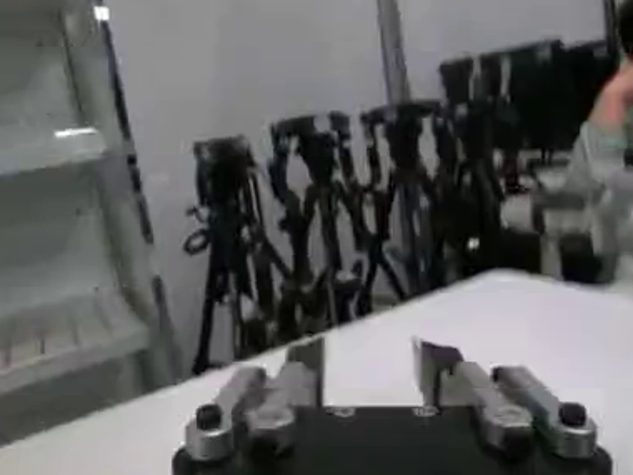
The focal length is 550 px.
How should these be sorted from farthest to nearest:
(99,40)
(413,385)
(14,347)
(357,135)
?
(357,135)
(14,347)
(99,40)
(413,385)

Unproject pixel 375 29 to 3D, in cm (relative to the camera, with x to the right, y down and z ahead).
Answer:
(20.9, -72.9, 189.5)

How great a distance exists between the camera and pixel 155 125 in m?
1.545

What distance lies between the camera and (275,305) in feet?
3.988

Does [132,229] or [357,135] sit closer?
[132,229]

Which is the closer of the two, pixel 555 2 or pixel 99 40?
pixel 99 40

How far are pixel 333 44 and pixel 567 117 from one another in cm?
78.7

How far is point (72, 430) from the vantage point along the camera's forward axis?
57.4 centimetres

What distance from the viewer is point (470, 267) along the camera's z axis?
1.418 metres

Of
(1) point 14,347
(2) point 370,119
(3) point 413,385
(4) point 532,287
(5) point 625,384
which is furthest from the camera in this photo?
(2) point 370,119

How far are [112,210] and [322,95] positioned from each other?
0.853 meters

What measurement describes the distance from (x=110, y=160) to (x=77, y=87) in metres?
0.403

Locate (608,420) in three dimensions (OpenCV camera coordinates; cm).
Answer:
(23.1, 14.5, 42.6)

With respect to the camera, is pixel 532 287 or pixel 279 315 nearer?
pixel 532 287

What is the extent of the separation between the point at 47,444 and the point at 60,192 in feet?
2.882

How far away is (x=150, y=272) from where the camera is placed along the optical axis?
3.119 ft

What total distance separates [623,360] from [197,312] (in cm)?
125.0

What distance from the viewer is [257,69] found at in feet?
5.572

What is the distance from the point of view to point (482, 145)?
1597 mm

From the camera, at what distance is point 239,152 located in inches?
44.93

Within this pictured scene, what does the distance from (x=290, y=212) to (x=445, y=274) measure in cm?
45.1

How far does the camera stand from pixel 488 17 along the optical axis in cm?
215.1

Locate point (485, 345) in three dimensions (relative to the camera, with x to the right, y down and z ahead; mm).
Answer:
(186, 118, 597)
